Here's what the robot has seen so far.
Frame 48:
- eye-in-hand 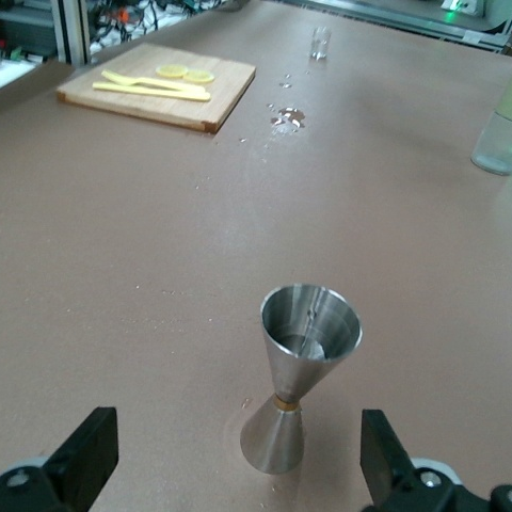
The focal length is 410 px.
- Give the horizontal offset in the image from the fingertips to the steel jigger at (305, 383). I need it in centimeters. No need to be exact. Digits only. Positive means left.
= -3
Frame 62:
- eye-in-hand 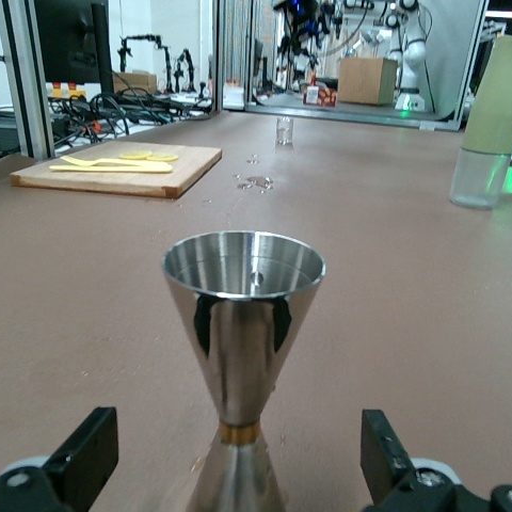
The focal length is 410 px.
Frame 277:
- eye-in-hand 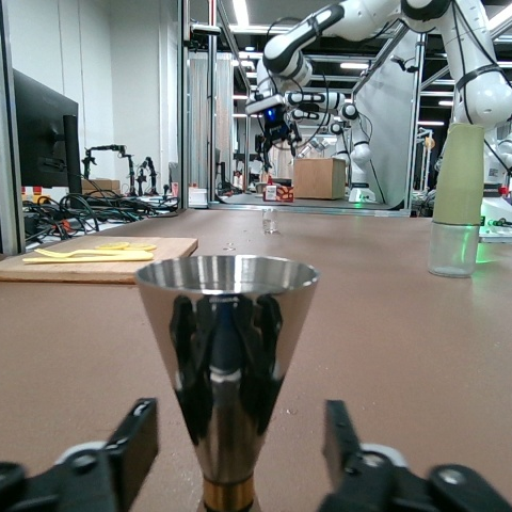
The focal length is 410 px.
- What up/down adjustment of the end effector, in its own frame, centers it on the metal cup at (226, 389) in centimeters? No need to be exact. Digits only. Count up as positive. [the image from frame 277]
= 3
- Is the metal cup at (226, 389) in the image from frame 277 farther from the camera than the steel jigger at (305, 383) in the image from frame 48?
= nope
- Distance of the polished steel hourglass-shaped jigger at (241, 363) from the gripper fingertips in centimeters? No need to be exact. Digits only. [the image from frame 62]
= 6
